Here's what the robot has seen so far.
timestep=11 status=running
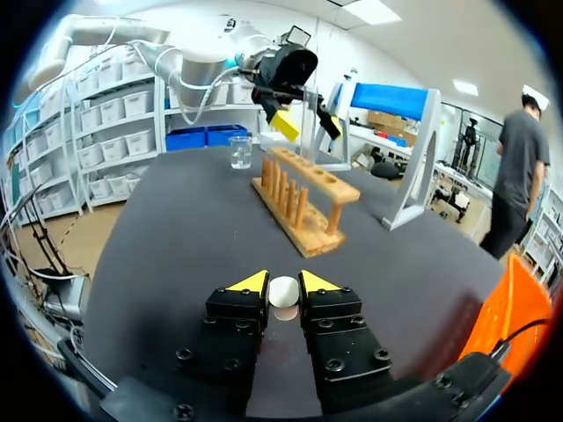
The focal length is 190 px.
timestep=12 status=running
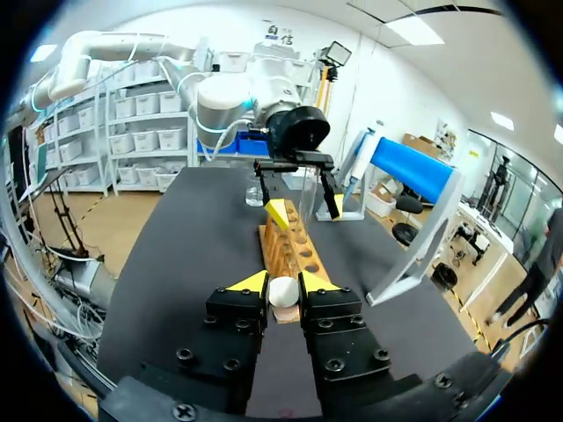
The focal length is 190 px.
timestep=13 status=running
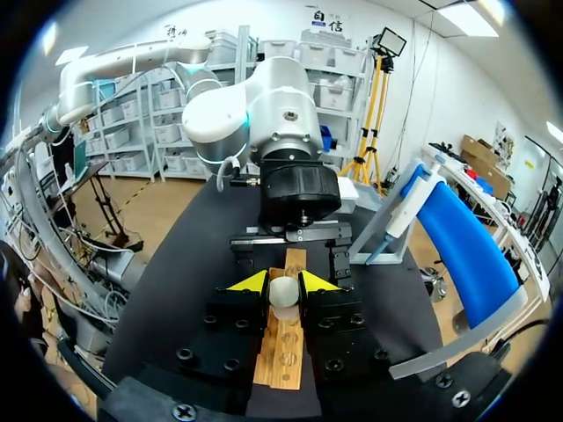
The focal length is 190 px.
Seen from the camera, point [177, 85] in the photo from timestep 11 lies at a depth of 12 inches.
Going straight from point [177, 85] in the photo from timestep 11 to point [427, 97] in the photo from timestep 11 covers 21 inches.
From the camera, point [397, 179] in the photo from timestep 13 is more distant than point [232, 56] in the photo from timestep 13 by 37 inches.
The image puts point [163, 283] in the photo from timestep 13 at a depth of 13 inches.
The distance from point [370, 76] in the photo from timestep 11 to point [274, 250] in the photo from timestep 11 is 150 inches.
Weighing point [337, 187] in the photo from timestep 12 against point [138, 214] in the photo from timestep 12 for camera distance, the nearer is point [337, 187] in the photo from timestep 12.
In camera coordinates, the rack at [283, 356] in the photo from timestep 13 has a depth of 7 inches.
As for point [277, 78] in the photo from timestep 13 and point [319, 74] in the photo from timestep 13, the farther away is point [319, 74] in the photo from timestep 13.
